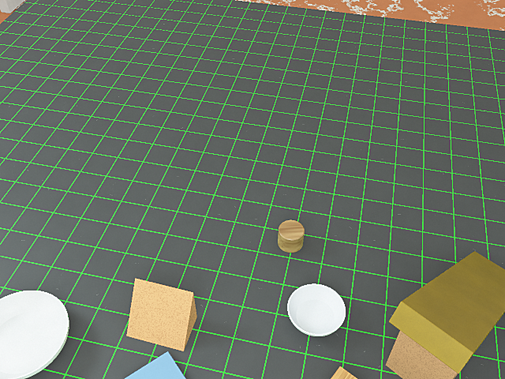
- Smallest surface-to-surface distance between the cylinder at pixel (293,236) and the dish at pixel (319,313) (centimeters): 5.8
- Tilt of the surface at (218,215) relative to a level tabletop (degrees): 0
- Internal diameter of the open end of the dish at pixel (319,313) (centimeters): 5.9
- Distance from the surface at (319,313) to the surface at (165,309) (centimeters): 16.8
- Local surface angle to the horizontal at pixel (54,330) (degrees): 1
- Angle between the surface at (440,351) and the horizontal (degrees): 58
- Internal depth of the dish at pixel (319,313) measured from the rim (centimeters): 1.6
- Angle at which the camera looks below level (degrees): 47
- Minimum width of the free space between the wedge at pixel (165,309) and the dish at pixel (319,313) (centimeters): 9.9
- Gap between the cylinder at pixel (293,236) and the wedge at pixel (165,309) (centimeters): 13.3
